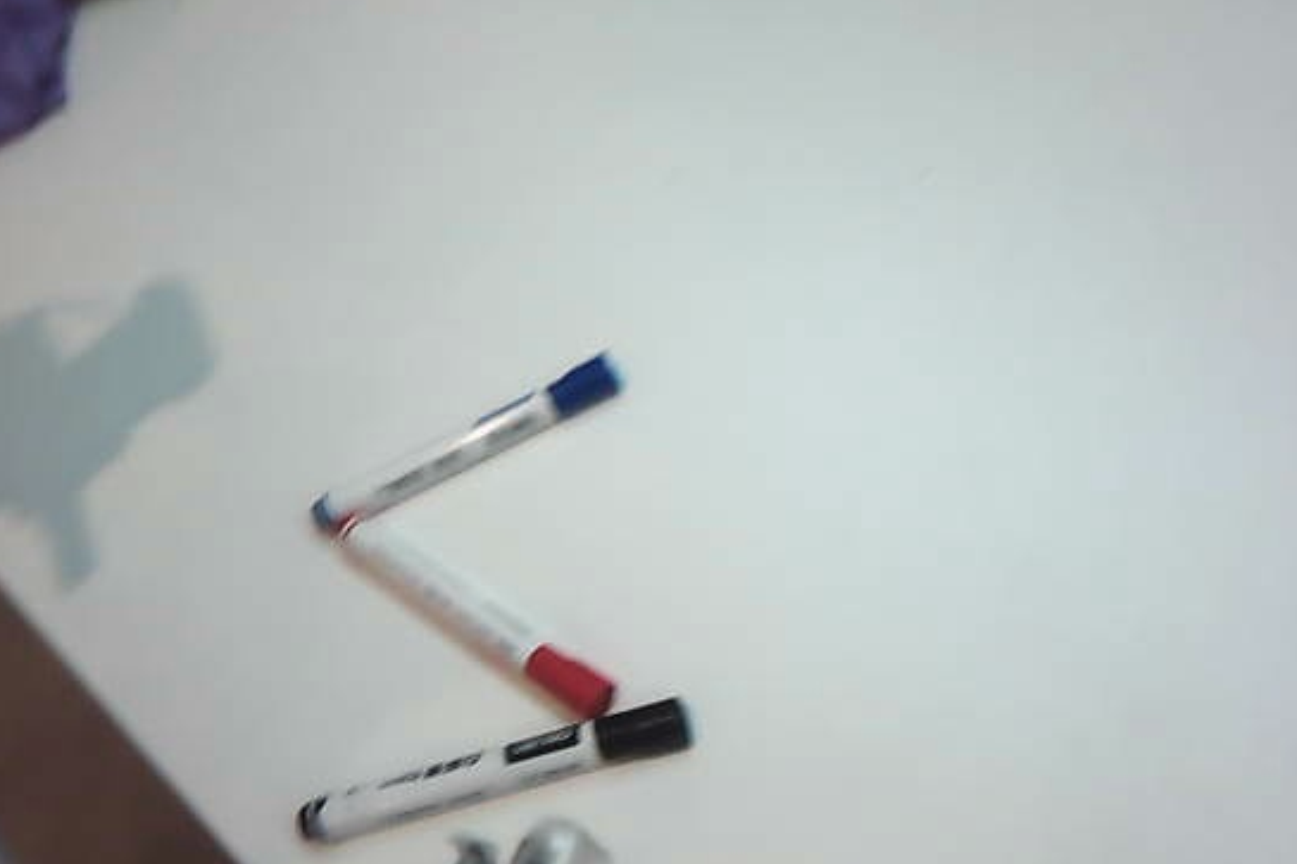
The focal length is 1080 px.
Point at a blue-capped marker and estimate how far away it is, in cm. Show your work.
Location: (591, 379)
Endpoints: (317, 523), (616, 371)
Span in the image = sqrt((616 - 317)^2 + (523 - 371)^2) = 335 px
Physical span: about 14.4 cm
Distance = focal length * physical span / span in the image = 1080 * 14.4 / 335 = 46.4 cm
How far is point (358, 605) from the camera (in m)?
0.44
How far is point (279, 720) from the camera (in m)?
0.43
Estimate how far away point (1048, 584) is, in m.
0.37
